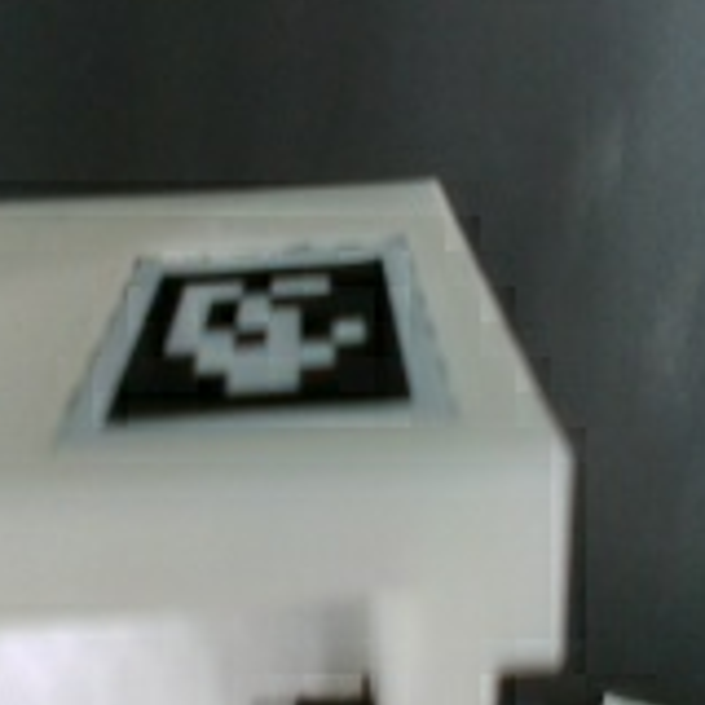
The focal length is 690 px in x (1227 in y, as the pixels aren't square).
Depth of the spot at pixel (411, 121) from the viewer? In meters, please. The spot at pixel (411, 121) sits about 0.139 meters away.
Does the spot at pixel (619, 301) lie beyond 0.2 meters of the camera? no
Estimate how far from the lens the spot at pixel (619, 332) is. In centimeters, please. 15.2 centimeters.
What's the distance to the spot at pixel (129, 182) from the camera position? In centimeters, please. Looks like 13.6 centimeters.
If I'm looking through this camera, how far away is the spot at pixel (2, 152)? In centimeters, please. I'd estimate 13.2 centimeters.
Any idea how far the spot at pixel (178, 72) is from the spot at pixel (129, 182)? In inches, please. Approximately 0.6 inches.
